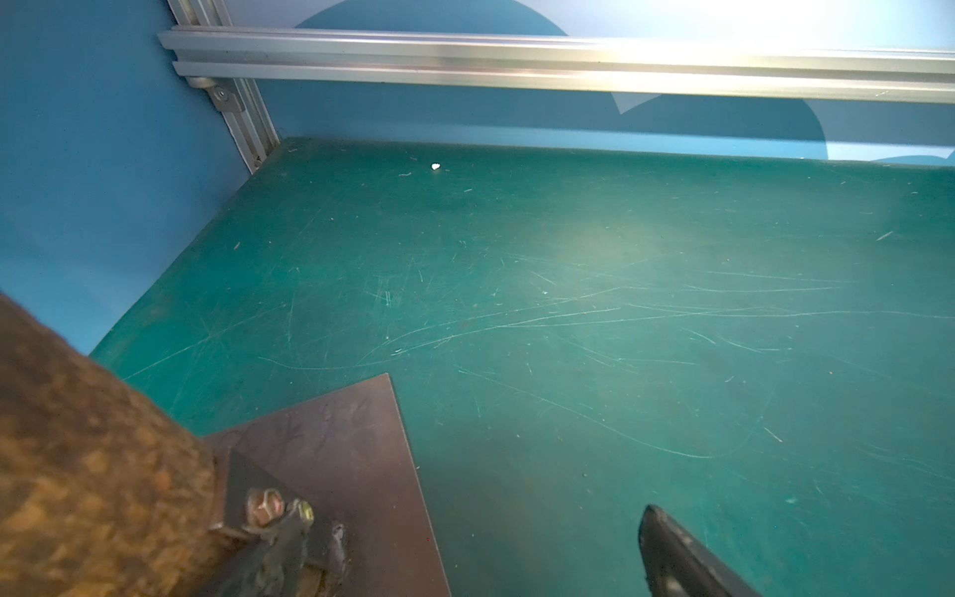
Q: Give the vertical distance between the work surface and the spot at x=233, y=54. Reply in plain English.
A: Its height is 0.076 m.
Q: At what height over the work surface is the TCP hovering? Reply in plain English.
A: I'd estimate 0.060 m.
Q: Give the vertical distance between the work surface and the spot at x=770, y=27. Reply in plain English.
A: Its height is 0.086 m.
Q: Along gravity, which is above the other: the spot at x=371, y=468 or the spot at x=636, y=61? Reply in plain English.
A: It's the spot at x=636, y=61.
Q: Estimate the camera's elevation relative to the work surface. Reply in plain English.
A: The camera is at 0.166 m.
